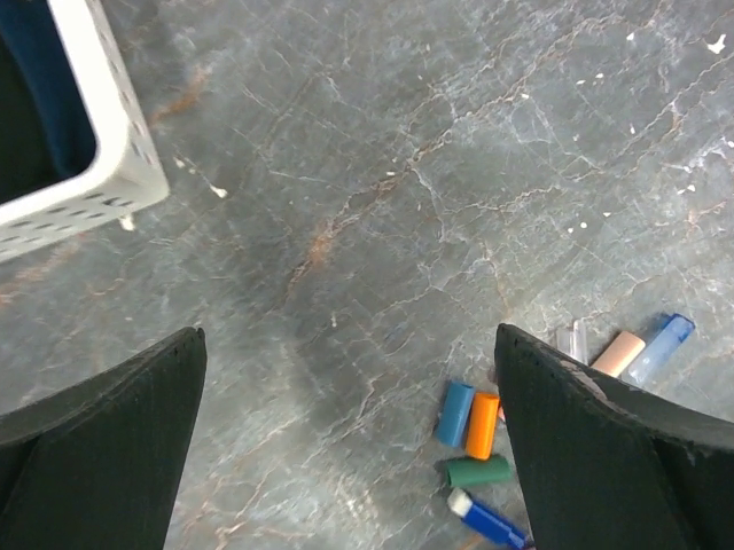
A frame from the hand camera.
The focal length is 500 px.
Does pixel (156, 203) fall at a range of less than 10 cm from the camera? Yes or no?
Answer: No.
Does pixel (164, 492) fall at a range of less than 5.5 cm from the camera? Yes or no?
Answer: No.
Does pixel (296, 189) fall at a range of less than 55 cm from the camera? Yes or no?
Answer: Yes.
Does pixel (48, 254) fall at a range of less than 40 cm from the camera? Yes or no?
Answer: Yes.
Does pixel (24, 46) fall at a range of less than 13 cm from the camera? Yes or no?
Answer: No.
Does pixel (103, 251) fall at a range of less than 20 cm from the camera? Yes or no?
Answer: No.
